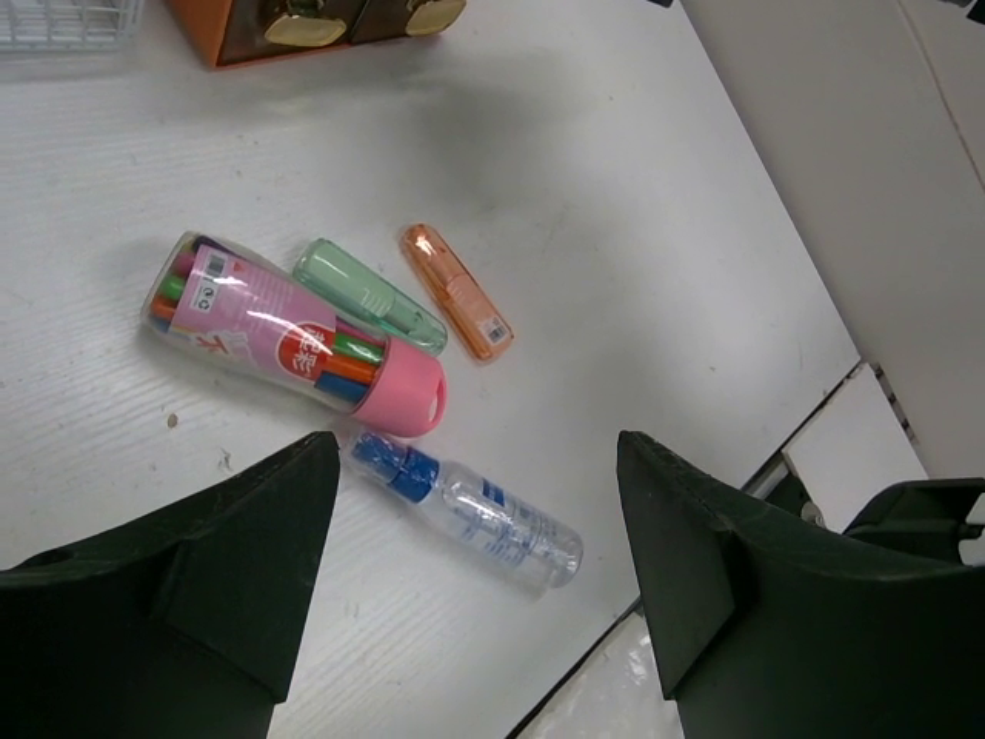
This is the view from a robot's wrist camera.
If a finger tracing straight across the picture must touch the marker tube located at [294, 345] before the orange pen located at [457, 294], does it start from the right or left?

left

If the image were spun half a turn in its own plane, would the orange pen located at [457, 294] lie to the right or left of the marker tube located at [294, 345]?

left

